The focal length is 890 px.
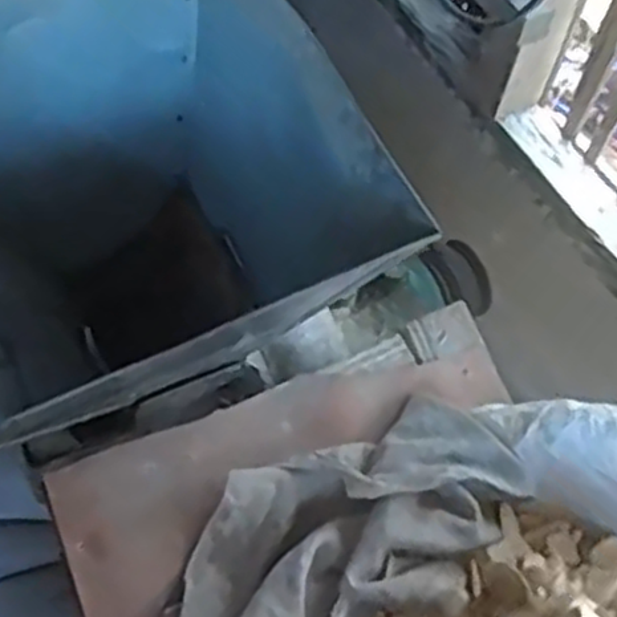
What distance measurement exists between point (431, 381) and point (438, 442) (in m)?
0.051

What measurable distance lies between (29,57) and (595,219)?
0.930 m

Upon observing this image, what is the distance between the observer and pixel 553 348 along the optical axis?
134.8cm

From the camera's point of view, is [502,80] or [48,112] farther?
[502,80]

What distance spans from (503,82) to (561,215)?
0.690 feet

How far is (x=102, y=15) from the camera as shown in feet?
1.754

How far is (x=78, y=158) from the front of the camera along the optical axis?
1.912 ft

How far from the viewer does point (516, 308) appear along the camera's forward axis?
139.4cm

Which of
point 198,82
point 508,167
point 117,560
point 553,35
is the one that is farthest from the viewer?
point 508,167

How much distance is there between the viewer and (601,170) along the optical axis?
1308 millimetres

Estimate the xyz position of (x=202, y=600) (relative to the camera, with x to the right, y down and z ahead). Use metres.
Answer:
(-0.060, 0.165, 0.515)

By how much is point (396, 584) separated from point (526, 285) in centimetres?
91.6

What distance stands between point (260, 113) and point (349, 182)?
0.113m

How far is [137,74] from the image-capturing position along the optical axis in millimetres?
562

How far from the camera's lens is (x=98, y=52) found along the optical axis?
0.546m

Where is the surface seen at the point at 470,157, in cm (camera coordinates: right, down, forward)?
(25.8, -24.3, 142.3)

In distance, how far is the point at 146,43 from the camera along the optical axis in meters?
0.554

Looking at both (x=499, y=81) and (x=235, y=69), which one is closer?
(x=235, y=69)

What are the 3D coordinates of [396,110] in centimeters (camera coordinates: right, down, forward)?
(15.0, -34.0, 151.9)

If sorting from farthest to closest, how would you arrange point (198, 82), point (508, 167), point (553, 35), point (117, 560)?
point (508, 167) → point (553, 35) → point (198, 82) → point (117, 560)

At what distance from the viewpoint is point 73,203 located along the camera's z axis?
0.607m

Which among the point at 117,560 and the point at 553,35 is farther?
the point at 553,35

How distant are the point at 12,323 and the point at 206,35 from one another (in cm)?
25.1
